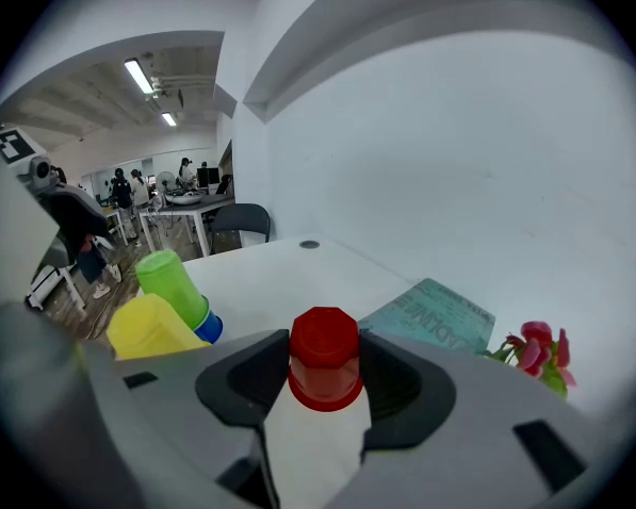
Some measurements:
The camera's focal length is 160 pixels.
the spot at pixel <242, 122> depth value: 827 mm
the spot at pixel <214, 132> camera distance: 3742 mm
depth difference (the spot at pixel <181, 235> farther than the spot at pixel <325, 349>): 2597 mm
